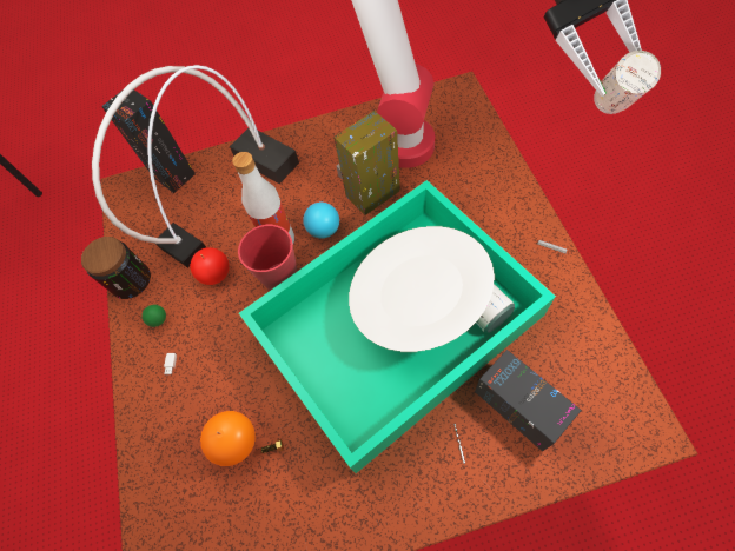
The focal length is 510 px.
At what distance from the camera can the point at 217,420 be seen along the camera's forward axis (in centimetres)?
74.3

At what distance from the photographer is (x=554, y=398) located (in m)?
0.712

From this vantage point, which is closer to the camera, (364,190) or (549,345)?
(549,345)

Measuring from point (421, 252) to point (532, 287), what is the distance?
18.9 cm

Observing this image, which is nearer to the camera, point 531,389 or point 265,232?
point 531,389

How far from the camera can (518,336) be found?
2.713 feet

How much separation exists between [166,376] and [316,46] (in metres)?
1.955

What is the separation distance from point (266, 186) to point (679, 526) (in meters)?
1.395

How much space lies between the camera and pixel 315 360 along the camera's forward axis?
842 mm

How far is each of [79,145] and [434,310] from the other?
2061 mm

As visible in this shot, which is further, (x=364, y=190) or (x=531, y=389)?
(x=364, y=190)

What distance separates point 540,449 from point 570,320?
0.717 feet

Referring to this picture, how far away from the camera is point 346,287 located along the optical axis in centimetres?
90.0

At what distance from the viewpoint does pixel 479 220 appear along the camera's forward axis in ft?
3.095

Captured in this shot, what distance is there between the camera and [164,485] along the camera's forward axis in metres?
0.774

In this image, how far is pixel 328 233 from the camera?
0.918 meters

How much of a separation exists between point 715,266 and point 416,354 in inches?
54.48

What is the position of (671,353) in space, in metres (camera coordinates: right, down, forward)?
(0.940, 0.242, 1.568)

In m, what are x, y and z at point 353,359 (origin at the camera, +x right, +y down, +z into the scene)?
(-0.022, 0.139, 0.837)

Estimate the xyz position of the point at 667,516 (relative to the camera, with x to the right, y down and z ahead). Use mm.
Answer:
(809, 650, 1369)

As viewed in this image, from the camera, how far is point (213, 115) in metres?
2.213
